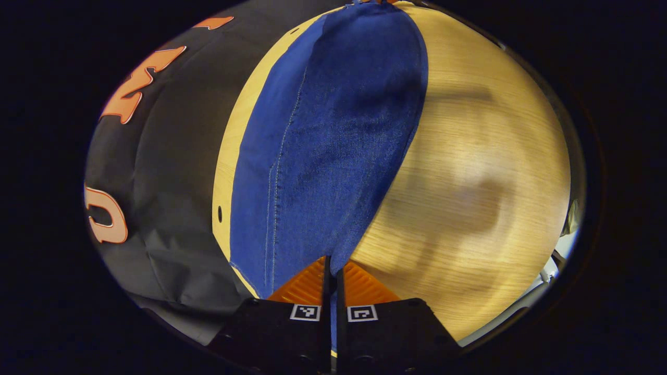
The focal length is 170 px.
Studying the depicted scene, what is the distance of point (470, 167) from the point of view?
0.08 m

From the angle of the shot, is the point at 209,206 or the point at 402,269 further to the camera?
the point at 209,206

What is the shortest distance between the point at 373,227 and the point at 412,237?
1.28 inches

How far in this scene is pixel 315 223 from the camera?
15.7 centimetres

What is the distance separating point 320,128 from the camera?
0.16 m

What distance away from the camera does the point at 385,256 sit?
11.5 centimetres

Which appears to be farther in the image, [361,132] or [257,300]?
[361,132]

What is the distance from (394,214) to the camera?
0.11 meters

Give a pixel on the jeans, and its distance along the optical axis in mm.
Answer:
(328, 135), 148 mm

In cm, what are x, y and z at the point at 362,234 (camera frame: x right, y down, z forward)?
(2.4, 4.0, 12.8)

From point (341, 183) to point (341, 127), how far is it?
0.187 ft

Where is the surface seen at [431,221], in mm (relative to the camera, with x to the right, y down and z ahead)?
(65, 23, 95)

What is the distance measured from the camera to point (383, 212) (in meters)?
0.12

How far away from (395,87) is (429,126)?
4.8 cm

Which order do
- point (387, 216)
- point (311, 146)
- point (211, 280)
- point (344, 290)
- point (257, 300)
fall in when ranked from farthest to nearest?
point (211, 280)
point (311, 146)
point (387, 216)
point (344, 290)
point (257, 300)

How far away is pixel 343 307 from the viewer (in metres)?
0.07

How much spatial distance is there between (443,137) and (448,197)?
0.147 feet

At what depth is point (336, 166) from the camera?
0.467ft
